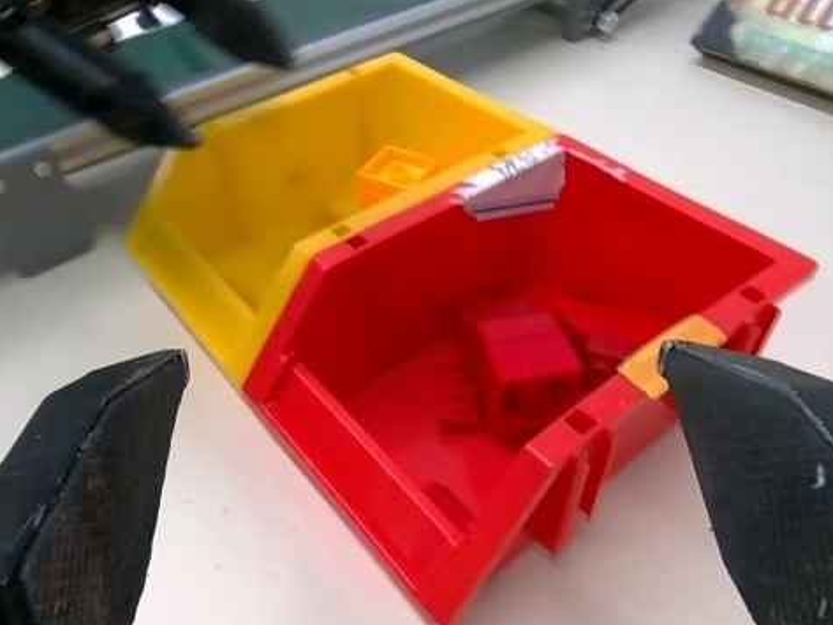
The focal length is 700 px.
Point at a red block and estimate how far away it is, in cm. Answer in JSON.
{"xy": [530, 372], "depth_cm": 26.5}
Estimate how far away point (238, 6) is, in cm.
33.2
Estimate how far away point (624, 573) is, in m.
0.251
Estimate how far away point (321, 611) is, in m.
0.247
